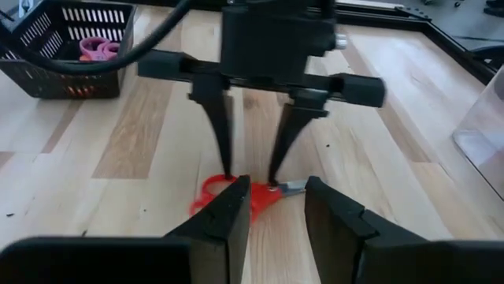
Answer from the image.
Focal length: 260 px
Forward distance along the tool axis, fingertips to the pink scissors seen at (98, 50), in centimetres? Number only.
25.9
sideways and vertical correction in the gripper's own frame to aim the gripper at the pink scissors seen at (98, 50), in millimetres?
left 212; up 53
